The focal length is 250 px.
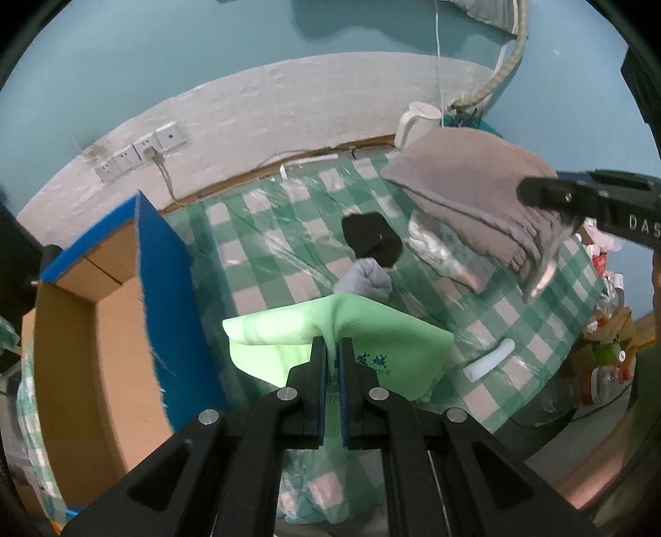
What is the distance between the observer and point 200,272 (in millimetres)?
273

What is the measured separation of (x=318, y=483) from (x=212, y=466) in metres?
0.184

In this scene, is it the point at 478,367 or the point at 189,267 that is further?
the point at 189,267

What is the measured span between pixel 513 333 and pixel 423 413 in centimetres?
26.2

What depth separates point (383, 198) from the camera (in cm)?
34.0

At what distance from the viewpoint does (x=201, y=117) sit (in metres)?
0.583

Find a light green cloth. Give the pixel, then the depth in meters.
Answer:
(289, 331), 0.131 meters

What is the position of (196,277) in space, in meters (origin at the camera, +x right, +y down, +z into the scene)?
(-0.157, -0.001, 0.272)

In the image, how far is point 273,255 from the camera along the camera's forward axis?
289mm

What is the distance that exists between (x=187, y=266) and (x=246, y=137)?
0.641 m

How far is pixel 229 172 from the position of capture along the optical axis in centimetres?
81.5

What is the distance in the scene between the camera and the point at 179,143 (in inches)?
24.42

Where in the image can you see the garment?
[467,182]

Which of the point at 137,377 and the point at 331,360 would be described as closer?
the point at 331,360

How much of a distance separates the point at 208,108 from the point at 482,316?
0.835m

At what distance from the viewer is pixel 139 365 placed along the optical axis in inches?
9.22

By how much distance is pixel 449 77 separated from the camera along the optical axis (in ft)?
2.288

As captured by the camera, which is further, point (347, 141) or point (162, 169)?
point (347, 141)

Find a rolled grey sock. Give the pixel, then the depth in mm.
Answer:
[366, 281], 235 mm

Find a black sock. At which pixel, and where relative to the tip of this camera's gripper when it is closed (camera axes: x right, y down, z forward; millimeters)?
(372, 240), offset (46, -75, 129)

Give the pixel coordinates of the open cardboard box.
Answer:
(103, 314)

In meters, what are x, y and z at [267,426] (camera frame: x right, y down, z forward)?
(-0.018, 0.043, 0.062)
